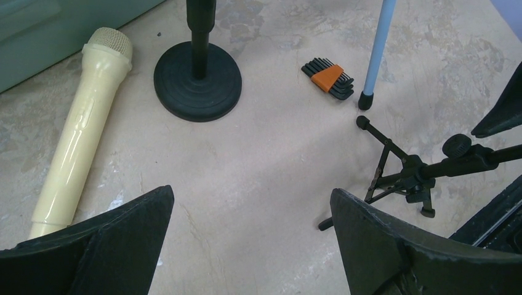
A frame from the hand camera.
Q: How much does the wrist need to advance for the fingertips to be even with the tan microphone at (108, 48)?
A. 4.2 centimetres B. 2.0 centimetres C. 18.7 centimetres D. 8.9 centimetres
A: C.
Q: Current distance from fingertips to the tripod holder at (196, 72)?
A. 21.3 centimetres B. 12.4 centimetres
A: A.
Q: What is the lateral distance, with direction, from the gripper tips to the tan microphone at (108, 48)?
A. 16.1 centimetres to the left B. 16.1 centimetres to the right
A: A.
